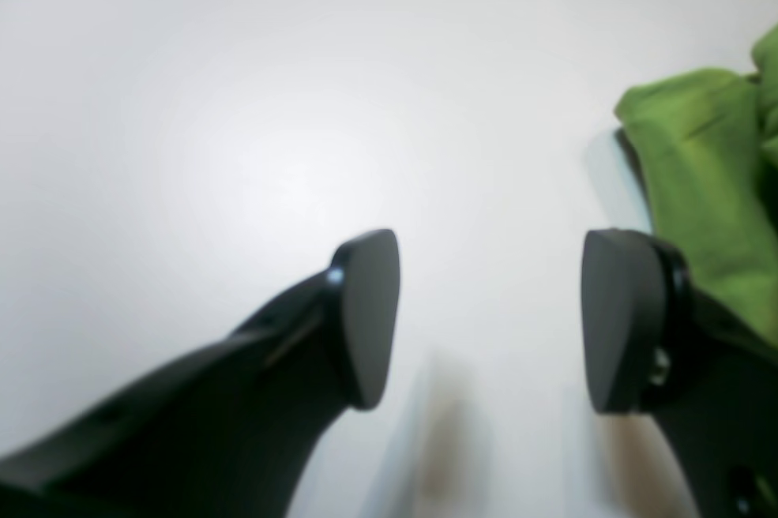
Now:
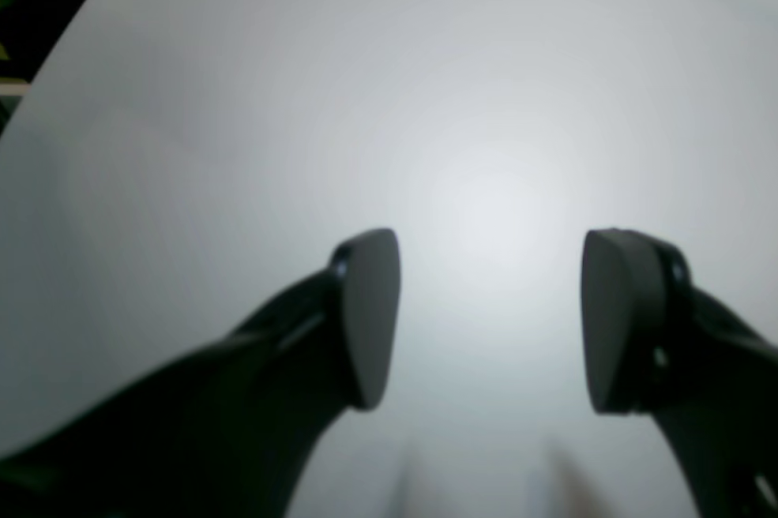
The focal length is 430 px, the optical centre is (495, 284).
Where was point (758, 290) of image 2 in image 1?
[385, 192]
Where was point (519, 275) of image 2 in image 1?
[47, 247]
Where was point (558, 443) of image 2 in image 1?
hidden
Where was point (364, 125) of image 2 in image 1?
out of view
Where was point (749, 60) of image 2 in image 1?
out of view
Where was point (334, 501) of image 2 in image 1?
out of view
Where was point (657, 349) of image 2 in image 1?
on the gripper
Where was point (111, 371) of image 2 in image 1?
out of view
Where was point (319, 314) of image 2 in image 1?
on the gripper
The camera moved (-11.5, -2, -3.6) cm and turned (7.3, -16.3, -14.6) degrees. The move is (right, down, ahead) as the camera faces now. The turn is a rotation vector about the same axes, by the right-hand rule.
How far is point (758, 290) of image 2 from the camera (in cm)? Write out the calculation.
Same point in image 1: (385, 192)
Lens distortion: small
With the camera's turn undone = (385, 192) rotated by (-7.3, 16.3, 14.6) degrees = (528, 241)
Parallax in x = 528 - 758 = -230 px
Pixels from centre = 528 - 495 = 33 px
Depth = (focal length · move right - pixels from centre · move ahead) / parallax = (430 · (-11.5) - 33 · (-3.6)) / (-230) = (-4945 - (-118.8)) / (-230) = -4826.2 / (-230) = 21.0 cm
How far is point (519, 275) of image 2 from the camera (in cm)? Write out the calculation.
Same point in image 1: (47, 247)
Lens distortion: too large to triangulate
Estimated depth ≈ 22.2 cm
